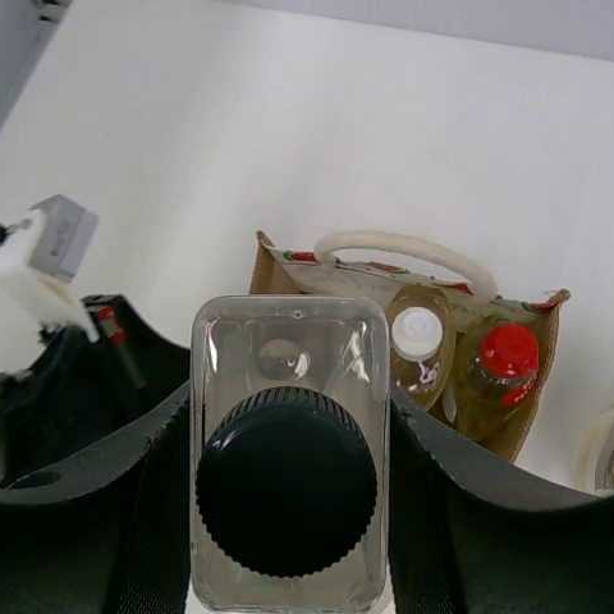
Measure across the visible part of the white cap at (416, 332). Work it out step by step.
Physical size ≈ 3.2 cm
Edge pixels: (403, 311), (432, 355)
Size in pixels = sqrt((432 - 403)^2 + (355 - 311)^2) = 53 px
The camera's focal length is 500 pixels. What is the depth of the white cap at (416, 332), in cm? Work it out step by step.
Distance from the camera = focal length * physical size / size in pixels = 500 * 3.2 / 53 = 30.2 cm
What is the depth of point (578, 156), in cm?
51.4
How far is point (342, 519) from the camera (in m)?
0.09
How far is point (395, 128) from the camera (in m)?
0.56
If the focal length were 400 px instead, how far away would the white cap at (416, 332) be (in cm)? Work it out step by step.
Distance from the camera = focal length * physical size / size in pixels = 400 * 3.2 / 53 = 24.2 cm
